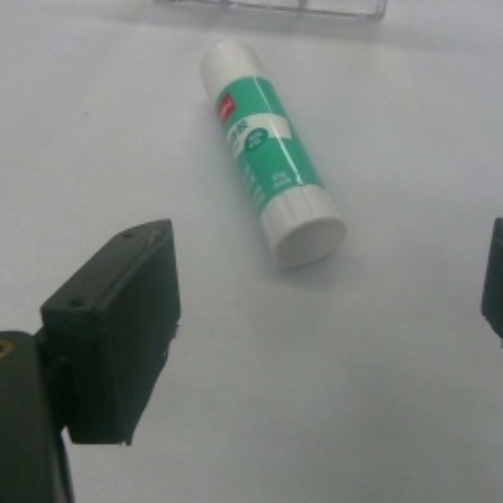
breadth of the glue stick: 2 cm
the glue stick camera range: 15 cm
